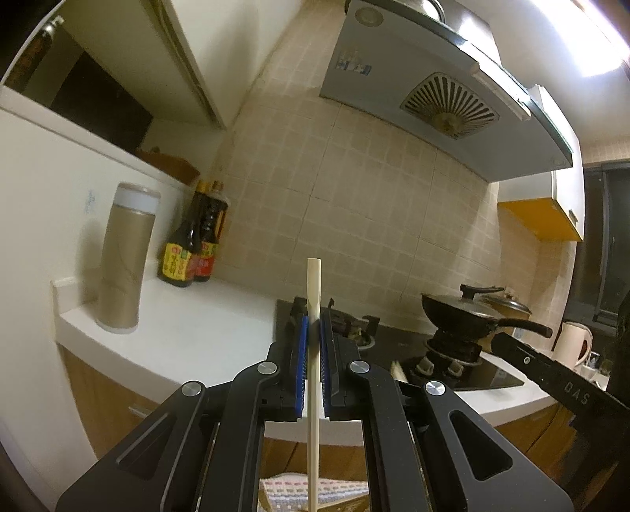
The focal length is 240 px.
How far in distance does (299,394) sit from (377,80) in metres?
0.867

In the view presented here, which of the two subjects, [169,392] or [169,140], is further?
[169,140]

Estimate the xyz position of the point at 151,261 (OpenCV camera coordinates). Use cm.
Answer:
(-40.5, 0.1, 50.3)

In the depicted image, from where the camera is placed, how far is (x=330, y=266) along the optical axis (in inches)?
33.30

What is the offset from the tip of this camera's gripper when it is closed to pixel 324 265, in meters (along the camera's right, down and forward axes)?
(0.035, -0.021, 0.711)

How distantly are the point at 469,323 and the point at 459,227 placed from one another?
522mm

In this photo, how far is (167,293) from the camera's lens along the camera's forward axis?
465 millimetres

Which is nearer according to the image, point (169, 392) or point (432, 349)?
point (169, 392)

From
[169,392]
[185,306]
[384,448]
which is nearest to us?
[384,448]

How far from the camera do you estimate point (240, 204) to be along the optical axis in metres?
0.782

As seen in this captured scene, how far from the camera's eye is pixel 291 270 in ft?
2.713

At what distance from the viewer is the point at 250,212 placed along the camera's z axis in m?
0.789

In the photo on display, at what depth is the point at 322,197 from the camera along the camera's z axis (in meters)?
0.819

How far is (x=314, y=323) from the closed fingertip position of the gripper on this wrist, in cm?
0.8

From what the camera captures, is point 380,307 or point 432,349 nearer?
point 432,349

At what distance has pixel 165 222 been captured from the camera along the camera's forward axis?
537mm

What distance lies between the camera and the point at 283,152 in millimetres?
785

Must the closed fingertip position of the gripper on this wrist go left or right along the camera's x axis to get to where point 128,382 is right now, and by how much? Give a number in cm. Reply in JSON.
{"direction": "left", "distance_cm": 23.7}

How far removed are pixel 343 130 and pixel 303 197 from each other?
0.992 ft

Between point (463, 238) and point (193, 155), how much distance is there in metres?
1.127

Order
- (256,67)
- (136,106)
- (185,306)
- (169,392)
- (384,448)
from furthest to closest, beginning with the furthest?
1. (256,67)
2. (136,106)
3. (185,306)
4. (169,392)
5. (384,448)

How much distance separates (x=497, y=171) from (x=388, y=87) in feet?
2.056

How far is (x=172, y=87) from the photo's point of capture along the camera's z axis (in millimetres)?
447

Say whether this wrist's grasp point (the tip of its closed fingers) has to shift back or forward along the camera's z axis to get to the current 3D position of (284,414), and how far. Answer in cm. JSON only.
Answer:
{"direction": "back", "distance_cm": 6.8}

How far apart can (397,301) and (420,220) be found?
13.04 inches

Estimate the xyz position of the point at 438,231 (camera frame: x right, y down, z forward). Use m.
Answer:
(0.506, -0.123, 0.898)

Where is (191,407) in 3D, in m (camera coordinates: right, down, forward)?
(-0.035, 0.042, 0.053)
